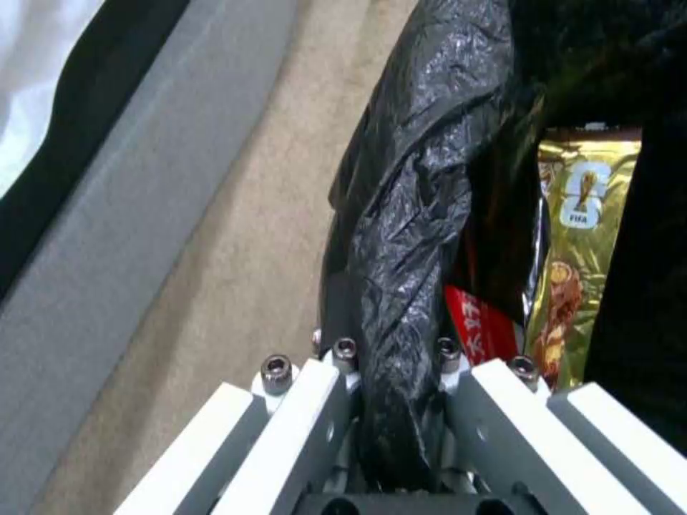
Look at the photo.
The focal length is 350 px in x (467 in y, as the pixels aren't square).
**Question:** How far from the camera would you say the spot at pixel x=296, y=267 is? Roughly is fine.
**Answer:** About 50 cm.

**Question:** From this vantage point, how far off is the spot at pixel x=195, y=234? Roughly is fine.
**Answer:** About 53 cm.

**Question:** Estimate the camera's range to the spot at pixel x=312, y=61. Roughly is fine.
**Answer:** About 67 cm.

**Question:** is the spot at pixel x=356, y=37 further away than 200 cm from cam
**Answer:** No.

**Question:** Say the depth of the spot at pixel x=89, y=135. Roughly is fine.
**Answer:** About 31 cm.

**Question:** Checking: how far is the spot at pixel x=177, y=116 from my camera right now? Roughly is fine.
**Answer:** About 41 cm.

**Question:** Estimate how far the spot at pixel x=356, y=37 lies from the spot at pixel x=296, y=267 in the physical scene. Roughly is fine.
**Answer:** About 41 cm.

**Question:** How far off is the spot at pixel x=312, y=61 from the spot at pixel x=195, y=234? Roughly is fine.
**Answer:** About 34 cm.

